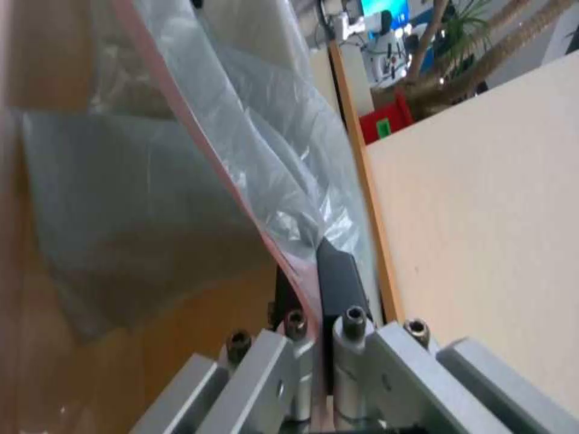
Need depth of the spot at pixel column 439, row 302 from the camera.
0.646m.
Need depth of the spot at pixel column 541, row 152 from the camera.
0.628m.
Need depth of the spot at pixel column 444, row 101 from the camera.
1.090m.
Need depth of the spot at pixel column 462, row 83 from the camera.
1.047m.
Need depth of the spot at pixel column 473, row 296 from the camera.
0.622m.
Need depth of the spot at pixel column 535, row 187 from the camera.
0.618m.
